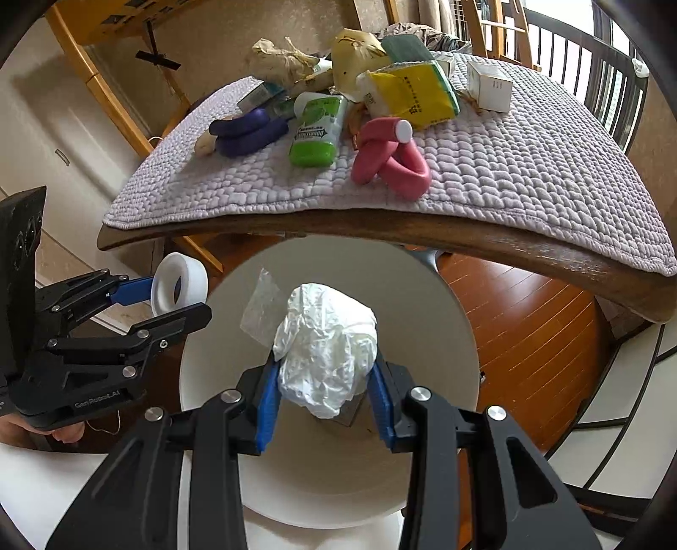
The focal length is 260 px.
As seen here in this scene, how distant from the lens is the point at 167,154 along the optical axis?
1.018ft

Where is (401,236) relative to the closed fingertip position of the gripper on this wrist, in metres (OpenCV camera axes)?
(0.042, -0.065, 0.016)

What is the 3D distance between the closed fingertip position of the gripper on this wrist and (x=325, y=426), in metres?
0.337

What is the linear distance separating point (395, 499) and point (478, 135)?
0.300 metres

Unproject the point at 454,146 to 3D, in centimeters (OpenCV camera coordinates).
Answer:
(9.7, -10.5, 16.1)

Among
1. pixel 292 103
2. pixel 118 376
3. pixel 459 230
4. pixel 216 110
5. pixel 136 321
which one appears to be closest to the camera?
pixel 118 376

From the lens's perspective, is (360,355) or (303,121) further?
(303,121)

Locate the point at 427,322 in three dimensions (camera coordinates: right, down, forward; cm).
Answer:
(8.6, 3.2, 21.1)

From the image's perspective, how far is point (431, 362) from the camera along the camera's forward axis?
201mm

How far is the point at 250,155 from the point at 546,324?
1.175 m

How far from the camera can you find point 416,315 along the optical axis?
0.218 meters

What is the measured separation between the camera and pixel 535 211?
119 millimetres

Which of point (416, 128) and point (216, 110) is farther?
point (216, 110)

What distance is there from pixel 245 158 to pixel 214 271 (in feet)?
3.840

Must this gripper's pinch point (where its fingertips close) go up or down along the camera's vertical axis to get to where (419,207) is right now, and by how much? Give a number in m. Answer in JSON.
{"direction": "up", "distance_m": 0.083}

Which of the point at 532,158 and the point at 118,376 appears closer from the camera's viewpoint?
the point at 118,376

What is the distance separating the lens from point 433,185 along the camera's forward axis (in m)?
0.147

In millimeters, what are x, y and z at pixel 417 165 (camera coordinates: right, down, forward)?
(54, -72, 138)

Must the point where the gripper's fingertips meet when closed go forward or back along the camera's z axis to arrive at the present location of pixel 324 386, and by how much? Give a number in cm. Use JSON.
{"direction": "back", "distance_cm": 3.9}

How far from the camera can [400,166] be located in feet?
0.448

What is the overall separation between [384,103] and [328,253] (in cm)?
15.1

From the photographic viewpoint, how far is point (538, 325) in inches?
31.48

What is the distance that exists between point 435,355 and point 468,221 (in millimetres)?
116

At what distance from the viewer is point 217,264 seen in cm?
126.0

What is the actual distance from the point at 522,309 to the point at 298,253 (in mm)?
1028

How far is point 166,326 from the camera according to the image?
0.131 metres

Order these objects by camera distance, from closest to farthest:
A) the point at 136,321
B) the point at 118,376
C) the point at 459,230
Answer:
the point at 118,376 → the point at 459,230 → the point at 136,321
